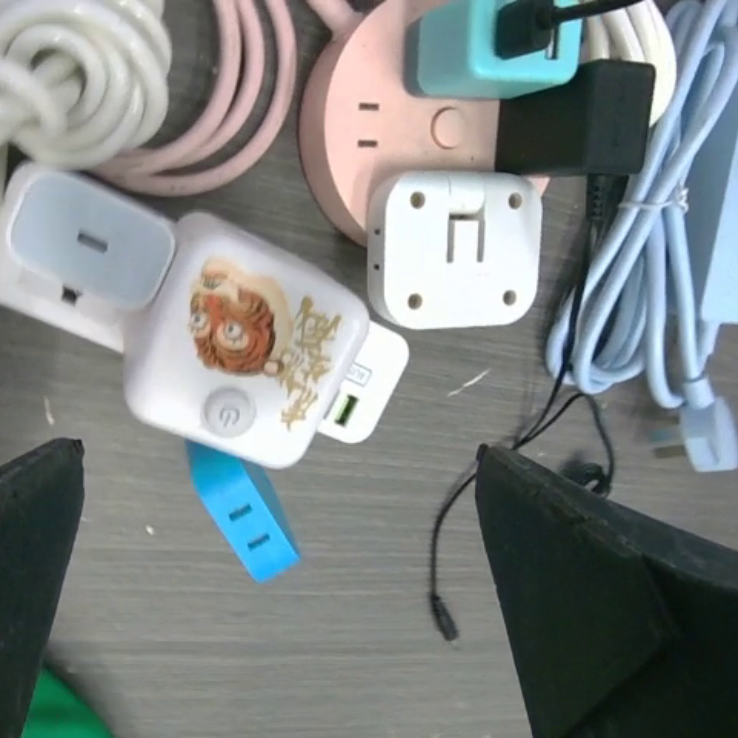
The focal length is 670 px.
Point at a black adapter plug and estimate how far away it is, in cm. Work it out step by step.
Pixel: (572, 129)
Endpoints: (500, 118), (649, 118)
Apparent size = 649 - 500 = 149 px
Actual size ~ 5.2 cm
Depth = focal length * actual size / apparent size = 670 * 5.2 / 149 = 23.4 cm
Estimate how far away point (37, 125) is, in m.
0.188
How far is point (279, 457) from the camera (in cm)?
19.5
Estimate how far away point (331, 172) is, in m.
0.240
